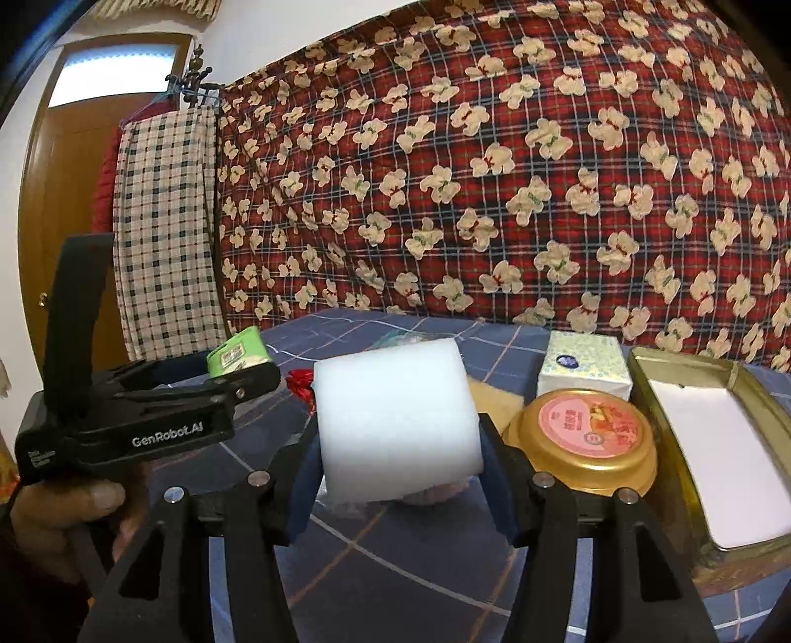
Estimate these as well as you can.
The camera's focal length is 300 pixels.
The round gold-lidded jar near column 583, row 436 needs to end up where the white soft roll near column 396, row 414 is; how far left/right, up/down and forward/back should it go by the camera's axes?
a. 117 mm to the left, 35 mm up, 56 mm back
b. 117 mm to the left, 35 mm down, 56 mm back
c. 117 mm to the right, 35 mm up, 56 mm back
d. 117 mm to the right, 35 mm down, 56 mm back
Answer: a
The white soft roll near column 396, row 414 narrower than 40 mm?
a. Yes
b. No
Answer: b
